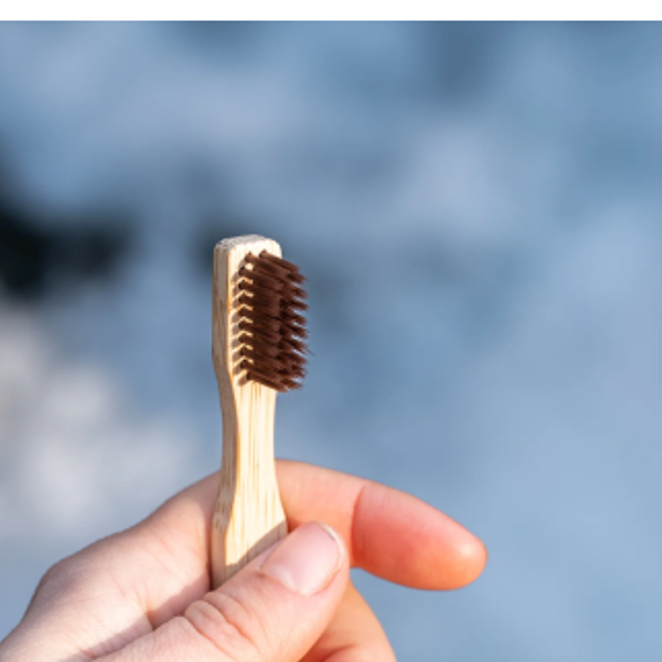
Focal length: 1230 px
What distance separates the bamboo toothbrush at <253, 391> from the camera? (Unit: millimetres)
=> 265
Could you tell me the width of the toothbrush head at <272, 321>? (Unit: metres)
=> 0.014
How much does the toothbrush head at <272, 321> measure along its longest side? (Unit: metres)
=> 0.029
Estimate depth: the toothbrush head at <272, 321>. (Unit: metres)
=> 0.251
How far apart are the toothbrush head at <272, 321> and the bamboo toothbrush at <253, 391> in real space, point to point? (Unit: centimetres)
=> 2.0
